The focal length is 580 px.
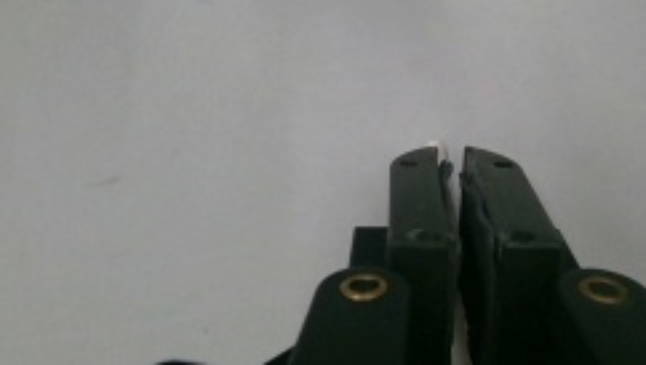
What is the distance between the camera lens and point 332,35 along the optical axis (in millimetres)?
129

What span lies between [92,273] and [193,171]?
0.026m

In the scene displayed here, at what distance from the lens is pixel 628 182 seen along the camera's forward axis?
0.341 feet

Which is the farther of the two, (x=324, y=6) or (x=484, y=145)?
(x=324, y=6)

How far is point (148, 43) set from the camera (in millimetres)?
133

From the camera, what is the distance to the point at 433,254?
0.220 ft

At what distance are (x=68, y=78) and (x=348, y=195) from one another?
0.230 feet

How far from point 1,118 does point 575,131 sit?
11.8 centimetres

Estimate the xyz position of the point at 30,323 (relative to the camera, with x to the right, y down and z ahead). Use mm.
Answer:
(-52, 25, 113)

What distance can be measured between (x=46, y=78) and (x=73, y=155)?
2.1 centimetres

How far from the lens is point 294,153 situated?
0.358 ft

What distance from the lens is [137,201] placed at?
0.120 metres

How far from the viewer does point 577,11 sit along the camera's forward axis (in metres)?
0.125

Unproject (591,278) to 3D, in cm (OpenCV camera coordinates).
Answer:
(2.9, 1.0, 6.1)

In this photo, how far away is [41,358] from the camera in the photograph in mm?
110

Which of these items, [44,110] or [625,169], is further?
[44,110]

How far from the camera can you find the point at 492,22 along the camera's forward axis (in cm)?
12.6

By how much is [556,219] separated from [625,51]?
49 millimetres

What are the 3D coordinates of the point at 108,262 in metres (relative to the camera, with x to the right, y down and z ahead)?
(-0.040, 0.015, 0.116)

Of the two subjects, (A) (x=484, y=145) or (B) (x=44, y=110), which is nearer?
(A) (x=484, y=145)

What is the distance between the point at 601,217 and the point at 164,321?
81 mm
